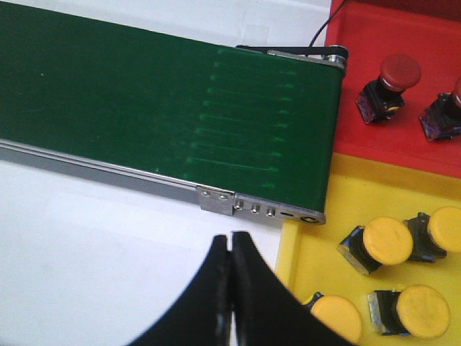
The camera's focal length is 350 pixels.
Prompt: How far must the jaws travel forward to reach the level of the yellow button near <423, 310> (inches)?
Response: Roughly 4.4 inches

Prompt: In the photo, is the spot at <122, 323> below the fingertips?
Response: Yes

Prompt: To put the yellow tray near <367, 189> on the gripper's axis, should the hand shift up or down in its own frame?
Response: Down

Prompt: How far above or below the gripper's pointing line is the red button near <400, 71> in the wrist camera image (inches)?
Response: Up by 1.4 inches

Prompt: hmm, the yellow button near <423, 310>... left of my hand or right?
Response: Right

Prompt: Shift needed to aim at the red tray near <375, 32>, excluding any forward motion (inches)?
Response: Right by 7.1 inches / up by 2.7 inches

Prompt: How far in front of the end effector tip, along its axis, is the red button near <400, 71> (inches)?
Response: Roughly 9.9 inches

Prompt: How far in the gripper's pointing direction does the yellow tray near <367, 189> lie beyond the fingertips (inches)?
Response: Roughly 9.6 inches

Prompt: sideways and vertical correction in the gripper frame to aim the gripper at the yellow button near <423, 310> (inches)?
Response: Right by 5.5 inches / down by 4.8 inches

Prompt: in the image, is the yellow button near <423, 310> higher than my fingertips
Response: No

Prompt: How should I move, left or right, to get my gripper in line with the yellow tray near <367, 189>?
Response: Right

